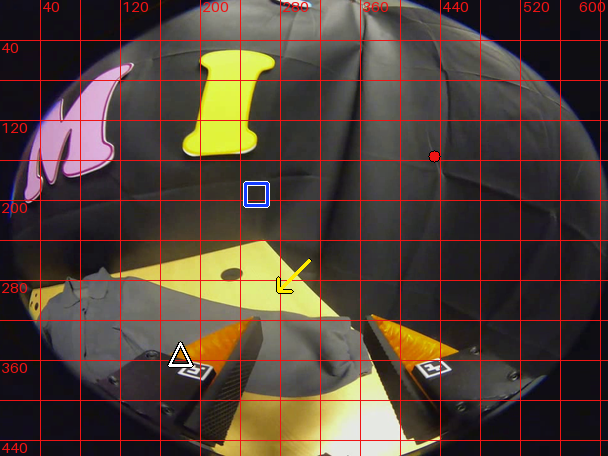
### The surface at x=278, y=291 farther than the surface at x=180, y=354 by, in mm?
292 millimeters

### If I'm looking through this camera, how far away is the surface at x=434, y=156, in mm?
408 millimeters

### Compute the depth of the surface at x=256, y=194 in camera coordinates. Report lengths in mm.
519 millimeters

